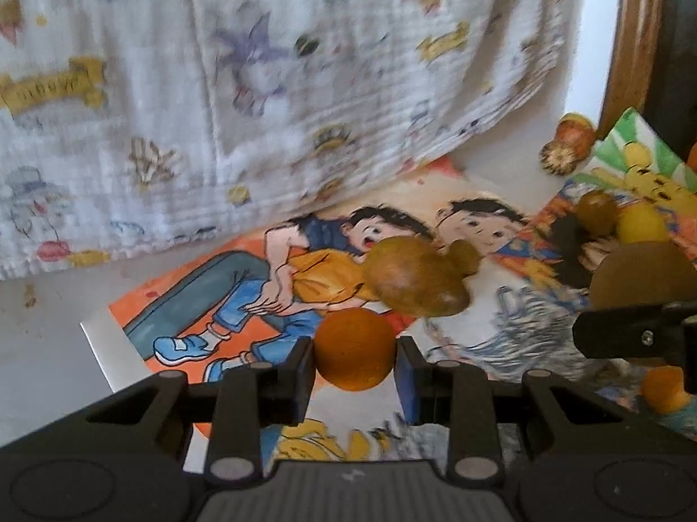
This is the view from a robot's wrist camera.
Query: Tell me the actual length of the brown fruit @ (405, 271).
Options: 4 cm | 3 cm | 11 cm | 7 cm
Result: 7 cm
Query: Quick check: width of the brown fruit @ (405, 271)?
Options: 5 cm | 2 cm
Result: 5 cm
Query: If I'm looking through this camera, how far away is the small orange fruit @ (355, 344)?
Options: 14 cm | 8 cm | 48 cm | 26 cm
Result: 14 cm
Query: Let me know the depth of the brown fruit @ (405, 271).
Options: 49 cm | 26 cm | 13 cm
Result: 26 cm
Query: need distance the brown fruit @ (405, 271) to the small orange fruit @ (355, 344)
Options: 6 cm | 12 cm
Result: 12 cm
